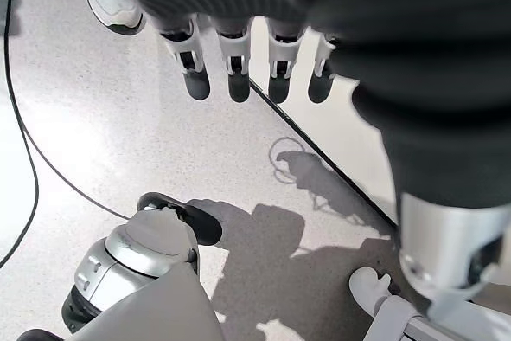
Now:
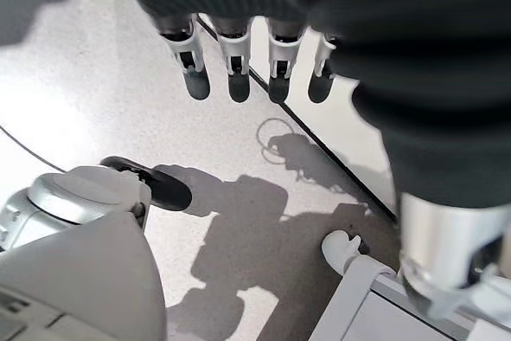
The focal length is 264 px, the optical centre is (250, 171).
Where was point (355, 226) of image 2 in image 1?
[383, 262]
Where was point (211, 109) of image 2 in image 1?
[241, 145]
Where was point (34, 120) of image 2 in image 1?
[82, 159]
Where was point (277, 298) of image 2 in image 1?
[304, 336]
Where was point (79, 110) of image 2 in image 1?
[122, 149]
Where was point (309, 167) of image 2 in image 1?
[335, 202]
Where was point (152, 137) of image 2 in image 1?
[187, 173]
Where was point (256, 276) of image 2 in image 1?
[283, 313]
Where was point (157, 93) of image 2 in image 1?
[193, 133]
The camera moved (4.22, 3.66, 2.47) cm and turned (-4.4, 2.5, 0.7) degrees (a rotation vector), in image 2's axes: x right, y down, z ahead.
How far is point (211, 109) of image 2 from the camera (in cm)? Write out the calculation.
Match in image 1: (241, 145)
Lens distortion: small
With the camera's turn undone = (241, 145) rotated by (4.4, -2.5, -0.7) degrees = (229, 124)
Shift in x = 229 - 211 = 18 px
Pixels from centre = 229 - 250 = -21 px
Depth = (focal length * move right - pixels from centre * move ahead) / shift = (264 * 4.22 - (-21) * 2.47) / 18 = (1114.08 - (-51.87)) / 18 = 1165.95 / 18 = 64.8 cm
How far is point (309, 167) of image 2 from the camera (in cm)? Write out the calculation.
Match in image 1: (335, 202)
Lens distortion: small
With the camera's turn undone = (335, 202) rotated by (4.4, -2.5, -0.7) degrees = (322, 180)
Shift in x = 322 - 309 = 13 px
Pixels from centre = 322 - 250 = 72 px
Depth = (focal length * move right - pixels from centre * move ahead) / shift = (264 * 4.22 - 72 * 2.47) / 13 = (1114.08 - 177.84) / 13 = 936.24 / 13 = 72.0 cm
